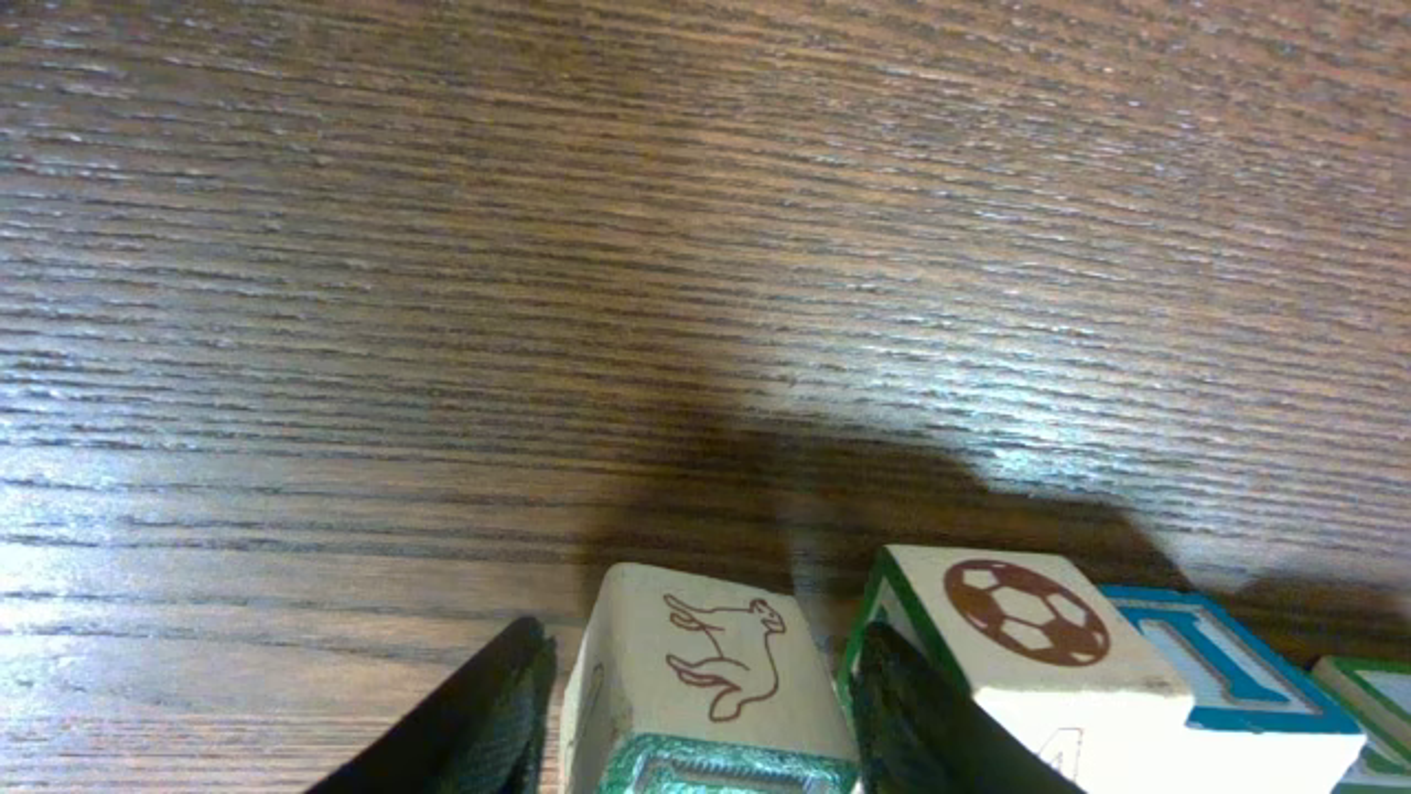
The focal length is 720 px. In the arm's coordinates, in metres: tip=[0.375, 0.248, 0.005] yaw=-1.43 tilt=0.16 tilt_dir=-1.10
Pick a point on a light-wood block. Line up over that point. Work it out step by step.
Light-wood block: pixel (711, 656)
Where the gripper would land: (698, 658)
Gap right in the image ≈ 0.001 m
Gap up in the image ≈ 0.006 m
Image right, in the arm's axes = (cos(yaw), sin(yaw)) = (cos(-1.43), sin(-1.43)) = (0.140, -0.990)
Image up, in the arm's axes = (-sin(yaw), cos(yaw)) = (0.990, 0.140)
Move = gap right × image right + gap up × image up = 0.001 × (0.140, -0.990) + 0.006 × (0.990, 0.140) = (0.006, 0.000) m
Goal = tip + move = (0.375, 0.248) + (0.006, 0.000) = (0.381, 0.248) m
Length of the move = √(0.006² + 0.000²) = 0.006 m
Lined up before moving (within 0.02 m)? 0.006 < 0.02, so yes
